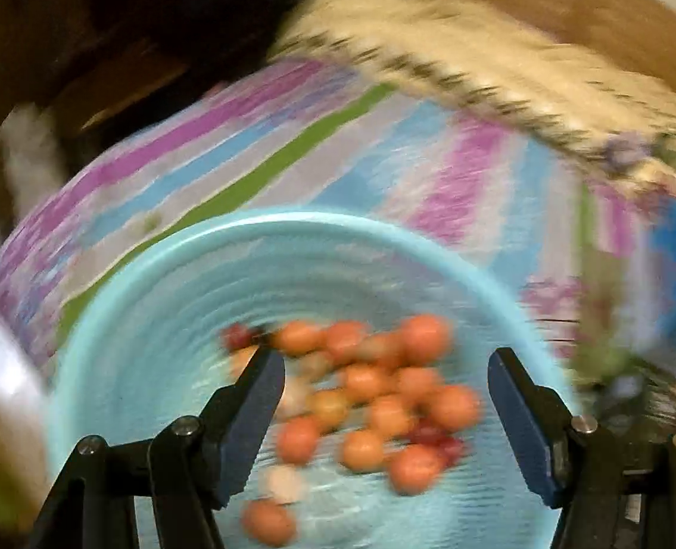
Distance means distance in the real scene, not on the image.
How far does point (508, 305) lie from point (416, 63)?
68.3cm

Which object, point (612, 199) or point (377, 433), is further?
point (612, 199)

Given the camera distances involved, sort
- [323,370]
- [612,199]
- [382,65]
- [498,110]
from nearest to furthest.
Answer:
[323,370] → [612,199] → [498,110] → [382,65]

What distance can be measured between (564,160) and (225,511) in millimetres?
819

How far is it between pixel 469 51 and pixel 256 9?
2.269 ft

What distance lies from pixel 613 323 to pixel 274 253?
1.215 feet

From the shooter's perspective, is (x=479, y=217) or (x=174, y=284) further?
(x=479, y=217)

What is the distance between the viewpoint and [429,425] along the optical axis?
0.903 feet

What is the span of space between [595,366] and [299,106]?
619 millimetres

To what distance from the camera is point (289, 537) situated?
0.665 ft

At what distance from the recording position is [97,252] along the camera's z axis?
1.179 feet

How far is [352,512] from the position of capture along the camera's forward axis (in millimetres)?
248

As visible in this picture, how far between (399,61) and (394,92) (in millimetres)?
125

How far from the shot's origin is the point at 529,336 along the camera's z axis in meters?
0.25

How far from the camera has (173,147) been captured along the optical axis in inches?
20.21

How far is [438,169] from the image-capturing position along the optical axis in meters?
0.55

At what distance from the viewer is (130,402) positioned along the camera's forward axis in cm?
23.2

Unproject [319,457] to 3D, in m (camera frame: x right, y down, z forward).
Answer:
(-0.019, 0.149, 0.272)

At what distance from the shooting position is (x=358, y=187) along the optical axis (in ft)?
1.61

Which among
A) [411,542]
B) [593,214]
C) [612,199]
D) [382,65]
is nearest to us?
[411,542]

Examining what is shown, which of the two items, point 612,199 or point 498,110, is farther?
point 498,110

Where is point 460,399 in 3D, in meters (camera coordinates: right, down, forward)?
(0.098, 0.105, 0.278)

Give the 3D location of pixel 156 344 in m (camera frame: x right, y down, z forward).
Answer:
(-0.147, 0.056, 0.265)
